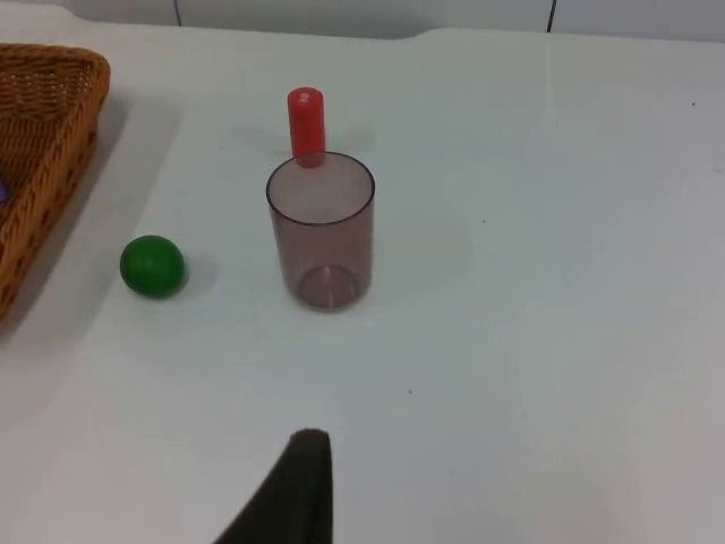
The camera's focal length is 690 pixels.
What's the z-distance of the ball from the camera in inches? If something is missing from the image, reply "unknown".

19 inches

